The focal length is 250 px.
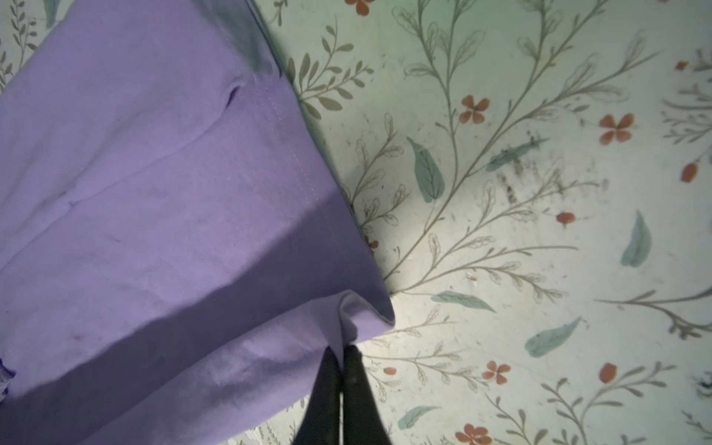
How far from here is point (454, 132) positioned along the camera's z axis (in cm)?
13.0

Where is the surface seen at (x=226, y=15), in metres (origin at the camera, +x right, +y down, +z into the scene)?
(-0.066, -0.107, 0.142)

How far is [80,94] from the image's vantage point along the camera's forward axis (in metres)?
0.17

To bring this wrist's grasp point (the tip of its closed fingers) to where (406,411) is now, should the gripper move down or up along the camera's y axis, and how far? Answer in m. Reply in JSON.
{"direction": "down", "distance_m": 0.071}

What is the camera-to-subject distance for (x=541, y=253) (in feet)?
0.43

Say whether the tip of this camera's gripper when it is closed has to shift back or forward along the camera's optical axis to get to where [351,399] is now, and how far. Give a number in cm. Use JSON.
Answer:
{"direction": "back", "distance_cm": 2.7}

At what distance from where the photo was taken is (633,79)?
111 mm

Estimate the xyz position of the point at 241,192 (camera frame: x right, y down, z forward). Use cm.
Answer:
(-6.5, -1.5, 16.0)

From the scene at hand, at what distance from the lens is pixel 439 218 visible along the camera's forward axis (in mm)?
139

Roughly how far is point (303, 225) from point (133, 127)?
132 mm

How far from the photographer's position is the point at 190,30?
149 mm

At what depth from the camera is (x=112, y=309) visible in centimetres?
19.9

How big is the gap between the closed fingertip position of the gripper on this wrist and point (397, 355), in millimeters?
82

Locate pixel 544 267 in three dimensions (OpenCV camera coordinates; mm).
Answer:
(107, 26, 133)

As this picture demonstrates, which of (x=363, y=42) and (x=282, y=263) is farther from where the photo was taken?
(x=282, y=263)

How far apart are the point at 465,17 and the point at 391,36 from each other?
0.117 feet

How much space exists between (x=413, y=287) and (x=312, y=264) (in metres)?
0.06

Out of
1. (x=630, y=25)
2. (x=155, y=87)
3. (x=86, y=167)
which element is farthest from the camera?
(x=86, y=167)

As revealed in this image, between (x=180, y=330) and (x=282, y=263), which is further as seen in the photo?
(x=180, y=330)

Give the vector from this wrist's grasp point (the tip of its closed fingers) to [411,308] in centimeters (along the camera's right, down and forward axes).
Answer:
(4.3, 0.2, 5.8)

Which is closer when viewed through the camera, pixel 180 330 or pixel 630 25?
pixel 630 25

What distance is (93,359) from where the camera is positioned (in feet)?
0.69

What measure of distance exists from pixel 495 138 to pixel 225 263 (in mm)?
178

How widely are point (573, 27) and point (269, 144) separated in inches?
6.23

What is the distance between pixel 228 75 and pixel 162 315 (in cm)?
17.0

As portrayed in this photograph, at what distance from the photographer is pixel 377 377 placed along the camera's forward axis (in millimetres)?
166

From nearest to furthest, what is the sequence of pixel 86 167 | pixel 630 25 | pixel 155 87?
pixel 630 25 → pixel 155 87 → pixel 86 167
